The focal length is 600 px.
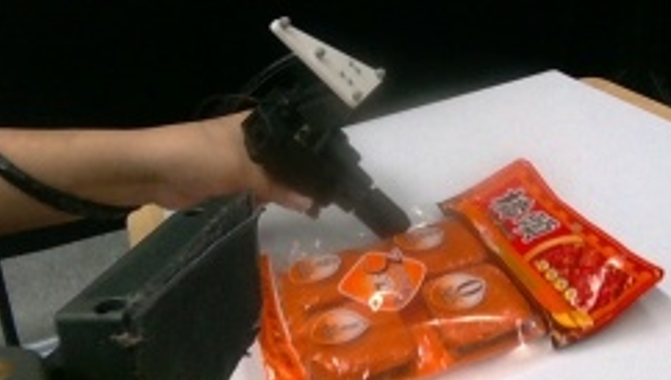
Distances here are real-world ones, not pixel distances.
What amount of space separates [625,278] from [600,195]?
14.6 centimetres

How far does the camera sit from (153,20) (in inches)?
49.04

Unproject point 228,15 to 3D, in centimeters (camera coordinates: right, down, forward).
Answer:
(-21.0, -35.5, 128.2)

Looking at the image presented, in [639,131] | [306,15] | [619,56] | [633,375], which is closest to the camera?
[633,375]

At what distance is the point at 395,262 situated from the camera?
1.409 ft

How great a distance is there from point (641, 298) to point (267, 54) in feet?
3.544

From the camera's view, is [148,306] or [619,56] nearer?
[148,306]

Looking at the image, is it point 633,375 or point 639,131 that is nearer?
point 633,375

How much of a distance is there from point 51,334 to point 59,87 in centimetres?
58.9

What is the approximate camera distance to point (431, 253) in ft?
1.416

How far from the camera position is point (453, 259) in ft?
1.388

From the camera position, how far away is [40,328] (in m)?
1.509

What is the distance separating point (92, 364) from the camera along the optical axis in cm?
7.0

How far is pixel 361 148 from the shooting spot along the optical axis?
0.644 meters

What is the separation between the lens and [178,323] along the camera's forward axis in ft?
0.254

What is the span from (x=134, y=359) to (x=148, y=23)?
126.9 cm

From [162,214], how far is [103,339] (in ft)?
1.816

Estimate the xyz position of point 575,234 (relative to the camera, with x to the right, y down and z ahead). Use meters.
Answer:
(0.169, 0.031, 0.405)

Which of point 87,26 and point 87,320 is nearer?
point 87,320

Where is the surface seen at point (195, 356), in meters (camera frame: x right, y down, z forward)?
(-0.018, 0.022, 0.082)

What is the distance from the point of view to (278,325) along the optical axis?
40.2cm

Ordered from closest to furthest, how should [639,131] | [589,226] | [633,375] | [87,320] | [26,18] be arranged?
[87,320], [633,375], [589,226], [639,131], [26,18]

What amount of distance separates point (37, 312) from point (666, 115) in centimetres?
147.5
